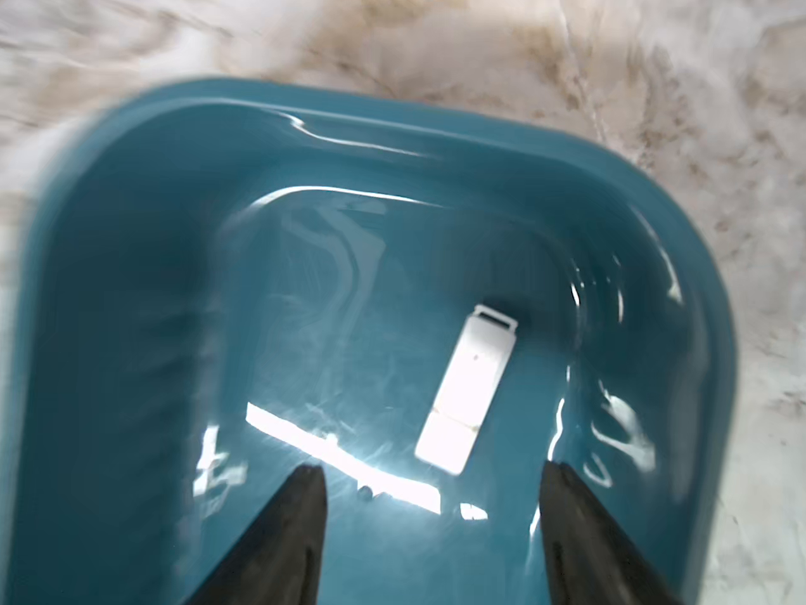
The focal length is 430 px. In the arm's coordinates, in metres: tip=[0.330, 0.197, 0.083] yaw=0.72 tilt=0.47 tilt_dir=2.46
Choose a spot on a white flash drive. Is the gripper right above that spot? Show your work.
White flash drive: pixel (488, 336)
Spot straight below the gripper: (451, 398)
Offset right in the image ≈ 0.013 m
Offset up in the image ≈ 0.021 m
Image right, in the arm's axes = (cos(yaw), sin(yaw)) = (cos(0.72), sin(0.72)) = (0.752, 0.659)
Image up, in the arm's axes = (-sin(yaw), cos(yaw)) = (-0.659, 0.752)
Move = offset right × image right + offset up × image up = 0.013 × (0.752, 0.659) + 0.021 × (-0.659, 0.752) = (-0.004, 0.024) m
New position = tip + move = (0.330, 0.197) + (-0.004, 0.024) = (0.326, 0.221) m
Distance to move = √((-0.004)² + 0.024²) = 0.024 m
Lined up (within 0.02 m)? 0.024 ≥ 0.02, so no
